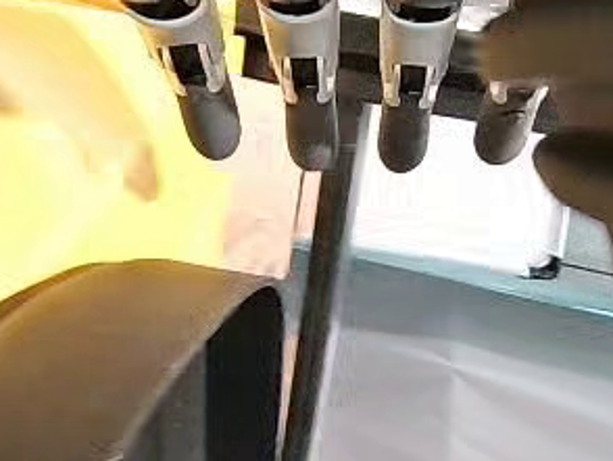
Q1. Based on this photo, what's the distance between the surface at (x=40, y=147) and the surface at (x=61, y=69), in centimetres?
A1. Approximately 2.0 centimetres

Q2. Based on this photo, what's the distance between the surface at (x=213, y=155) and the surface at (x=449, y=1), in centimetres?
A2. Approximately 7.6 centimetres

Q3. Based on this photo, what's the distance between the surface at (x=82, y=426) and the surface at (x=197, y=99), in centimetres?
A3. Approximately 7.6 centimetres

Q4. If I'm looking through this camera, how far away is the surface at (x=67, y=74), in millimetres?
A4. Approximately 158 millimetres

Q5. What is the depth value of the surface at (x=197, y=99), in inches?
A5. Approximately 6.0 inches

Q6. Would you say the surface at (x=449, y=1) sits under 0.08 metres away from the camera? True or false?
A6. False

